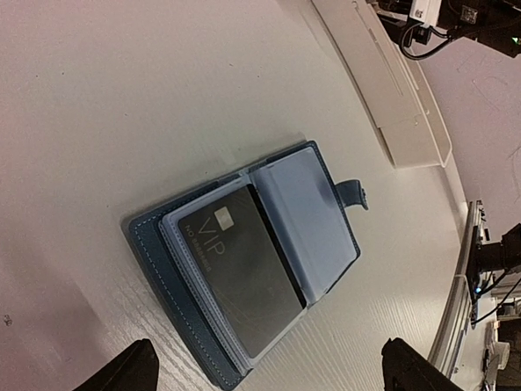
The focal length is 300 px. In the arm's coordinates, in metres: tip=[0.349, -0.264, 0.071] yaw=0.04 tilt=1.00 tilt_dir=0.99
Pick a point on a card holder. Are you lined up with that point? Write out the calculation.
Card holder: pixel (300, 206)
Going straight down, the gripper lands at: (187, 339)
Gap right in the picture ≈ 0.074 m
Gap up in the picture ≈ 0.083 m
Picture right, in the arm's axes = (cos(yaw), sin(yaw)) = (cos(0.04), sin(0.04)) = (0.999, 0.040)
Picture up, in the arm's axes = (-sin(yaw), cos(yaw)) = (-0.040, 0.999)
Move = gap right * picture right + gap up * picture up = 0.074 * (0.999, 0.040) + 0.083 * (-0.040, 0.999) = (0.071, 0.086) m
Target = tip + move = (0.349, -0.264) + (0.071, 0.086) = (0.420, -0.178) m
Distance to move = sqrt(0.071^2 + 0.086^2) = 0.112 m
Lined up (within 0.02 m)? 0.112 >= 0.02, so no
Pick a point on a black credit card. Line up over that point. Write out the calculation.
Black credit card: pixel (230, 237)
Going straight down, the gripper lands at: (187, 339)
Gap right in the picture ≈ 0.017 m
Gap up in the picture ≈ 0.053 m
Picture right, in the arm's axes = (cos(yaw), sin(yaw)) = (cos(0.04), sin(0.04)) = (0.999, 0.040)
Picture up, in the arm's axes = (-sin(yaw), cos(yaw)) = (-0.040, 0.999)
Move = gap right * picture right + gap up * picture up = 0.017 * (0.999, 0.040) + 0.053 * (-0.040, 0.999) = (0.015, 0.054) m
Target = tip + move = (0.349, -0.264) + (0.015, 0.054) = (0.364, -0.210) m
Distance to move = sqrt(0.015^2 + 0.054^2) = 0.056 m
Lined up to begin with (within 0.02 m)? 0.056 >= 0.02, so no
